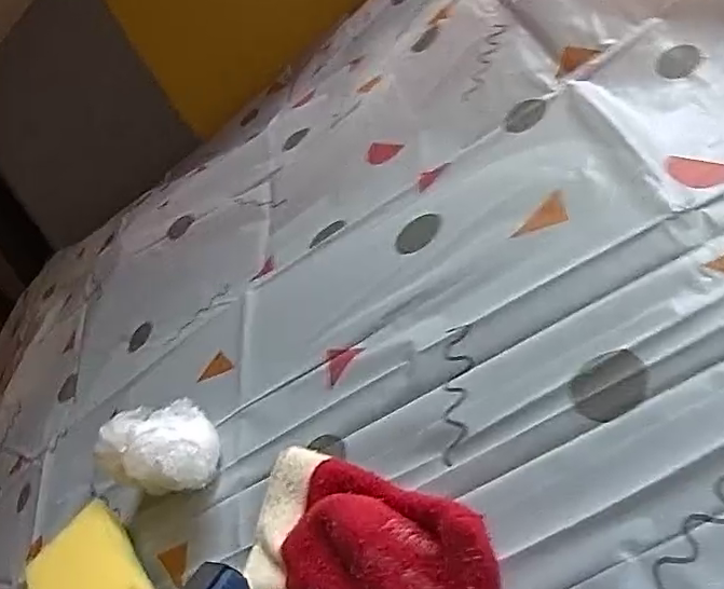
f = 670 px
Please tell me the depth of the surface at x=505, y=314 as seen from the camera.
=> 29.1 centimetres
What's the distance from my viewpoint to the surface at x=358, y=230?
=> 42.4 centimetres
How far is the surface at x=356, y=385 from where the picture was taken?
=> 32.3 centimetres
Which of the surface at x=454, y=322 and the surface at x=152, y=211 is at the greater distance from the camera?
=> the surface at x=152, y=211
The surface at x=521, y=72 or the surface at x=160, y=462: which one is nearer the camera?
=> the surface at x=160, y=462
